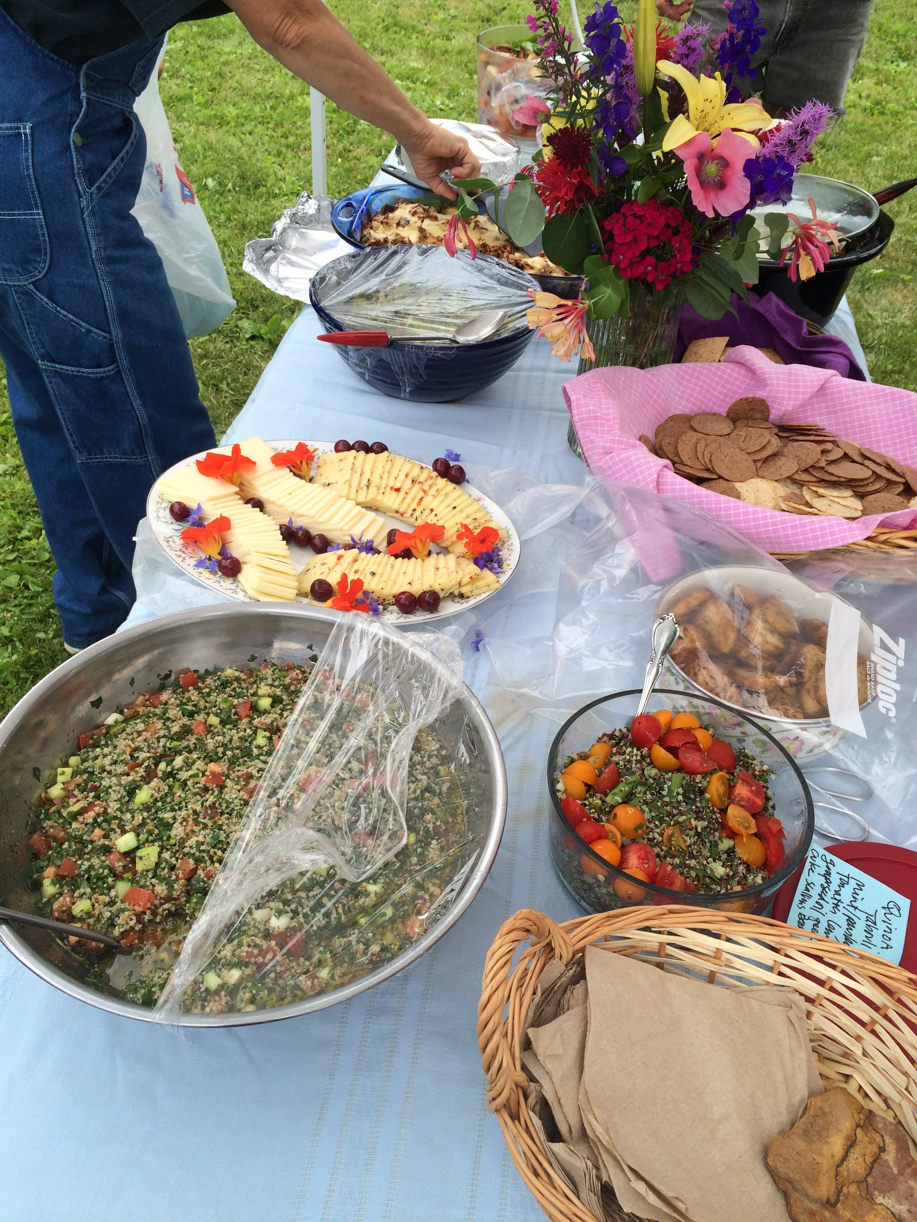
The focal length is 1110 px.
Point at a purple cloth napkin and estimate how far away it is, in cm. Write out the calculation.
Position in the image: (770, 334)
Edges: (682, 314), (851, 353)
Span in the image = sqrt((851 - 682)^2 + (353 - 314)^2) = 173 px
Real span: about 21.4 cm
Distance from the camera = focal length * real span / span in the image = 1110 * 21.4 / 173 = 137.3 cm
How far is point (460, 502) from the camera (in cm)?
119.8
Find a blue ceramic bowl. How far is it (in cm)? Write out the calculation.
Position in the image: (422, 357)
Edges: (312, 306), (510, 367)
Span in the image = sqrt((510 - 312)^2 + (367 - 306)^2) = 207 px
Real span: about 24.8 cm
Distance from the camera = focal length * real span / span in the image = 1110 * 24.8 / 207 = 133.0 cm
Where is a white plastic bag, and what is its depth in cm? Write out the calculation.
Position in the image: (180, 224)
Edges: (163, 48), (207, 331)
Span in the image = sqrt((207 - 163)^2 + (331 - 48)^2) = 286 px
Real span: about 43.2 cm
Distance from the camera = focal length * real span / span in the image = 1110 * 43.2 / 286 = 167.7 cm
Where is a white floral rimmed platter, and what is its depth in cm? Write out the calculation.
Position in the image: (305, 554)
Edges: (151, 528), (514, 568)
Span in the image = sqrt((514 - 151)^2 + (568 - 528)^2) = 365 px
Real span: about 36.9 cm
Distance from the camera = focal length * real span / span in the image = 1110 * 36.9 / 365 = 112.2 cm
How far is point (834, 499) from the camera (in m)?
1.149
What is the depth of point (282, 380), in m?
1.419
